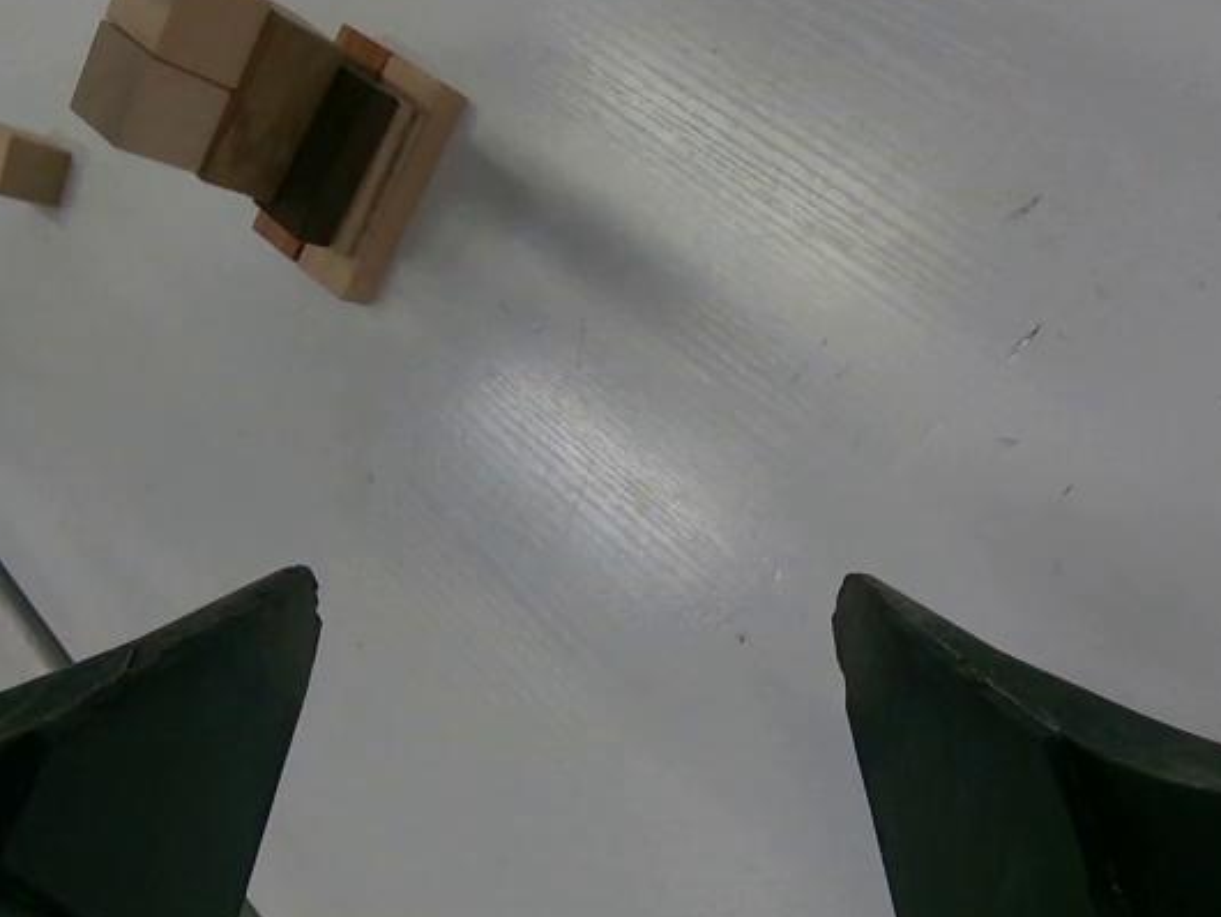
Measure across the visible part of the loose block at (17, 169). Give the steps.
Physical size ≈ 3.2 cm
Endpoints: (8, 197), (29, 134)
Apparent size = √((29 - 8)² + (197 - 134)²) = 66 px
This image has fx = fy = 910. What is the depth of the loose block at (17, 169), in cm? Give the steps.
Distance from the camera = focal length · physical size / apparent size = 910 · 3.2 / 66 = 44.1 cm
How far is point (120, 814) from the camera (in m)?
0.091
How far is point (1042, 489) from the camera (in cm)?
24.9
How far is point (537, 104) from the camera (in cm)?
32.3
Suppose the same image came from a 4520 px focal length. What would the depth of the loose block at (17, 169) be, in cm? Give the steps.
Distance from the camera = focal length · physical size / apparent size = 4520 · 3.2 / 66 = 219.2 cm
